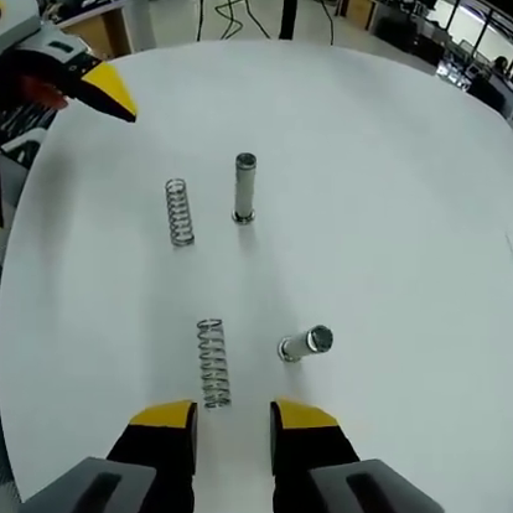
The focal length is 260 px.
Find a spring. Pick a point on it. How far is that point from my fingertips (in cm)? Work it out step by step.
Where the fingertips would meet: at (232, 408), depth ~ 12.5 cm
Spring: at (212, 362), depth ~ 15.3 cm
Forward = object depth - fingertip depth = 15.3 - 12.5 = 2.8 cm
Right of the fingertips ~ -1.1 cm
Down from the fingertips ~ -1.7 cm
Straight-line distance = sqrt(forward**2 + right**2 + down**2) = sqrt(2.8**2 + (-1.1)**2 + (-1.7)**2) = 3.5 cm
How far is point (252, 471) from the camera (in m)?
0.13
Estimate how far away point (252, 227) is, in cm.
18.1
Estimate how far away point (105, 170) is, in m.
0.21
